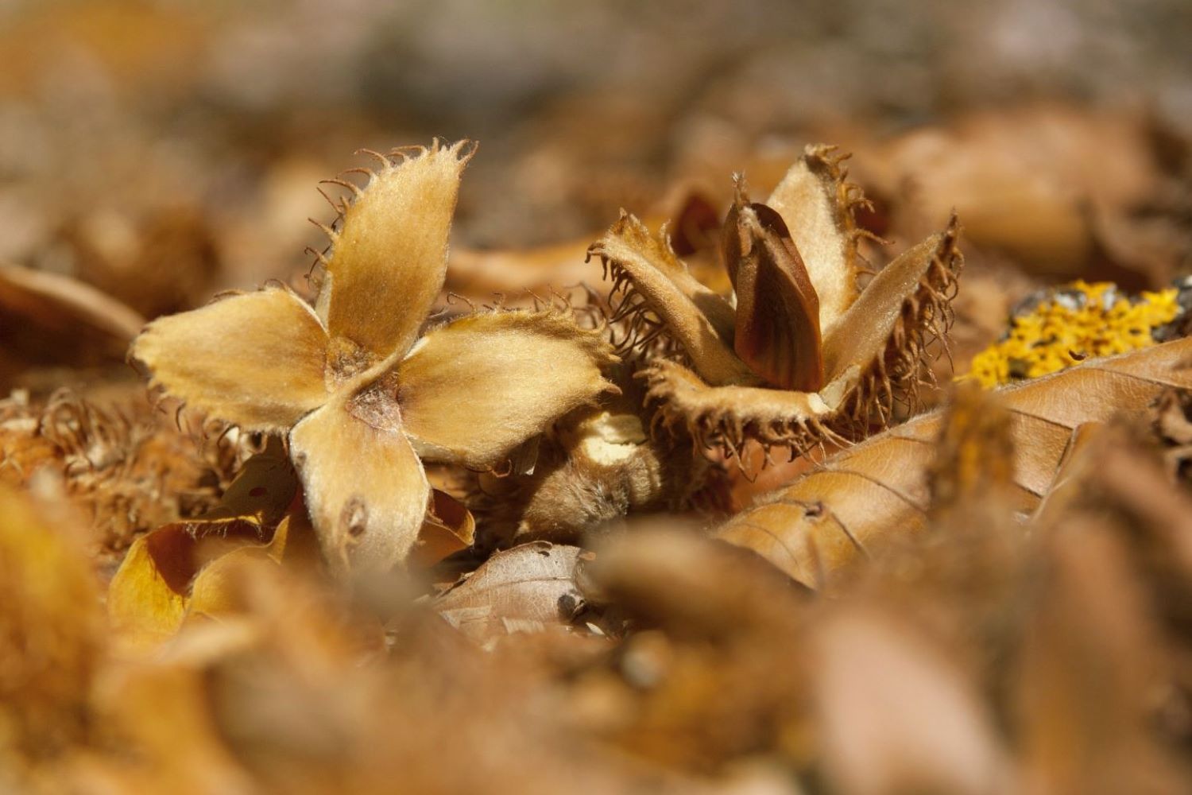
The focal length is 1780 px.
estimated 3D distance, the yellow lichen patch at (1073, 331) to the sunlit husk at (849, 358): 40 mm
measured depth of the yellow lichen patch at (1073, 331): 172 mm
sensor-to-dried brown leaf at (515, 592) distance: 139 mm
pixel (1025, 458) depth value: 128 mm
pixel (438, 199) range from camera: 140 mm
